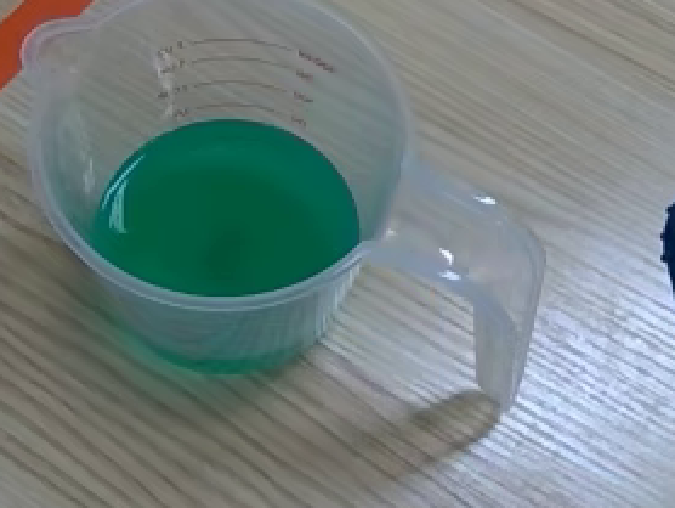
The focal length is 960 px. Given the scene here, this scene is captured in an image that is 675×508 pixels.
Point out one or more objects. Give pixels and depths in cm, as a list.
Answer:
- green liquid (222,215): 29.7 cm

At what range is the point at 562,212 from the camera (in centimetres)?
32.8

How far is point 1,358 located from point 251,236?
0.082 m

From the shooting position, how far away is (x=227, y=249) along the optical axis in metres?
0.295

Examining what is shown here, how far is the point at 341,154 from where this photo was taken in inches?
11.29

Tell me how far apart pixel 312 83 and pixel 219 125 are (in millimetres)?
39

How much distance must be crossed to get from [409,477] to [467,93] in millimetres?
141

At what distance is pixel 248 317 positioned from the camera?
8.71 inches

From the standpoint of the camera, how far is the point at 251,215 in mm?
298

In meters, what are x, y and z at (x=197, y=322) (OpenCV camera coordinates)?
(-0.033, 0.016, 0.227)

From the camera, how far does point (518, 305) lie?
0.827 feet

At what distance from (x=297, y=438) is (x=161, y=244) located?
7.2cm

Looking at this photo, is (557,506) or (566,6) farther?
(566,6)

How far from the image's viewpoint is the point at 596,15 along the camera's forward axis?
367mm

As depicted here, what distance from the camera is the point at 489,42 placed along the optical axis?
0.357 meters

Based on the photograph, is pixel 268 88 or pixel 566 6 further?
pixel 566 6

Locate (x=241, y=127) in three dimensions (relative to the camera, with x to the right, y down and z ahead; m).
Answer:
(-0.030, -0.040, 0.295)

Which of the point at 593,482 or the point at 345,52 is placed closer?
the point at 345,52
